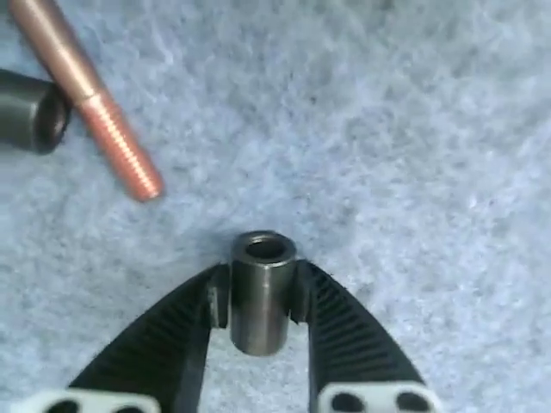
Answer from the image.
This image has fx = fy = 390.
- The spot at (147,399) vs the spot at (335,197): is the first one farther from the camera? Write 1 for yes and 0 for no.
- 0
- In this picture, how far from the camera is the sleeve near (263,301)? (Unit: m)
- 0.108 m or so.
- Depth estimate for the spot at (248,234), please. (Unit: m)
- I'd say 0.115 m.
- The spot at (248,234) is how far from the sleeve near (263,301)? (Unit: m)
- Roughly 0.020 m in a straight line.
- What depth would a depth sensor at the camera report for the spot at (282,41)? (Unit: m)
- The camera is 0.094 m from the spot at (282,41).
